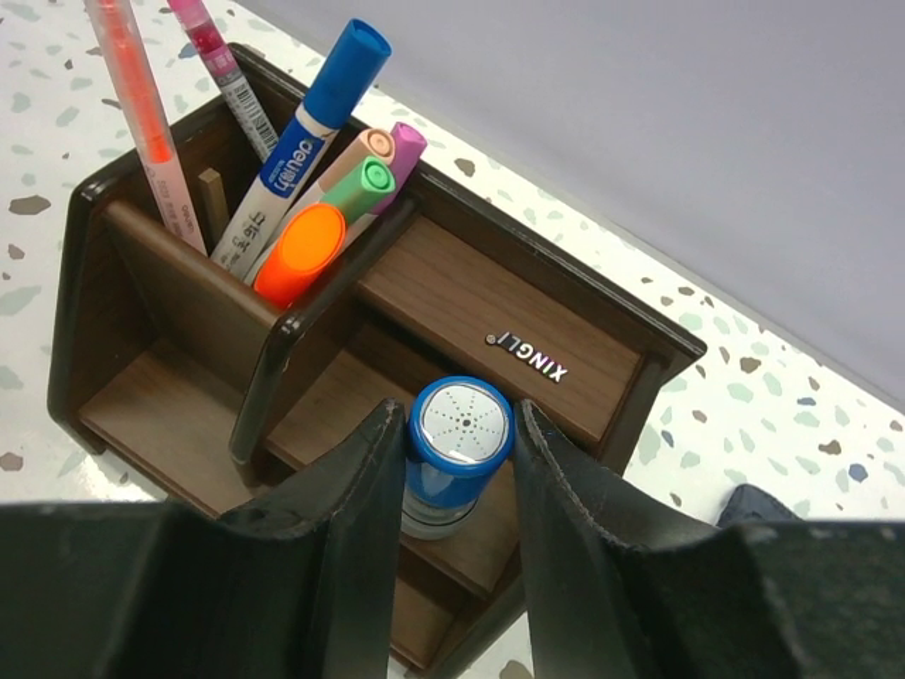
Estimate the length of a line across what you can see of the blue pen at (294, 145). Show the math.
Actual span ≈ 1.4 cm
Opposite edges: (280, 136), (317, 159)
Apparent span = √((317 - 280)² + (159 - 136)²) = 44 px
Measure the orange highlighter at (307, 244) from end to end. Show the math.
Actual span ≈ 3.5 cm
Opposite edges: (261, 295), (338, 211)
Apparent span = √((338 - 261)² + (295 - 211)²) = 114 px
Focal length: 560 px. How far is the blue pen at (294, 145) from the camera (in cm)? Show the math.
Distance from the camera = focal length · actual span / apparent span = 560 · 1.4 / 44 = 17.8 cm
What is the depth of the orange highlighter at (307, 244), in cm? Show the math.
Distance from the camera = focal length · actual span / apparent span = 560 · 3.5 / 114 = 17.2 cm
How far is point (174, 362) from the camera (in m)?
0.234
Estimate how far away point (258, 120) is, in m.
0.197
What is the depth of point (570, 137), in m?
0.414
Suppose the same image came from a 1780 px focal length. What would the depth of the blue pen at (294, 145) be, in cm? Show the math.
Distance from the camera = focal length · actual span / apparent span = 1780 · 1.4 / 44 = 56.6 cm
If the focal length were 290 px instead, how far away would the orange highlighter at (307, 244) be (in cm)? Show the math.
Distance from the camera = focal length · actual span / apparent span = 290 · 3.5 / 114 = 8.9 cm
